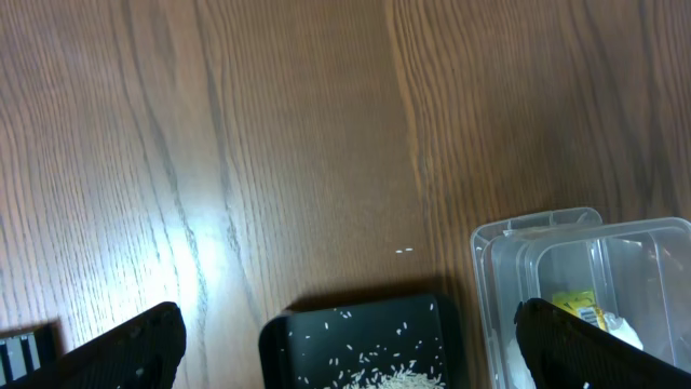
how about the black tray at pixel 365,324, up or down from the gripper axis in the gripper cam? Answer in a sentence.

For the fingers to point right at the black tray at pixel 365,324, the wrist-cam view says move down.

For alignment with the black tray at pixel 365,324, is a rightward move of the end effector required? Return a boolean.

True

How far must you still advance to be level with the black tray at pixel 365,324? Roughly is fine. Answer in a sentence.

Along the tool axis, the black tray at pixel 365,324 sits beyond the tool tip by 19 centimeters.

